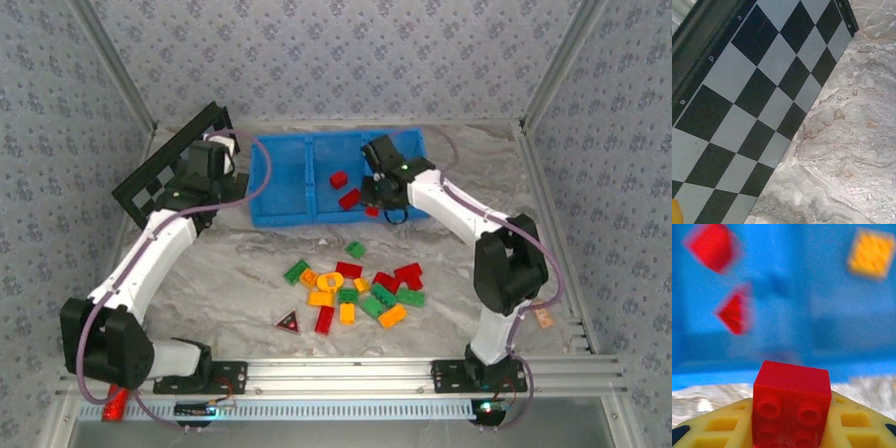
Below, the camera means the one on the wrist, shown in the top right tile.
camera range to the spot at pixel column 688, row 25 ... 0.236 meters
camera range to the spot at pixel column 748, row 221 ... 0.343 meters
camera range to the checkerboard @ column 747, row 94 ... 0.266 meters
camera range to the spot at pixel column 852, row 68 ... 0.354 meters
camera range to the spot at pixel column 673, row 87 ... 0.214 meters
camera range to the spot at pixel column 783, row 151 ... 0.351 meters
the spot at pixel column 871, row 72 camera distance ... 0.340 meters
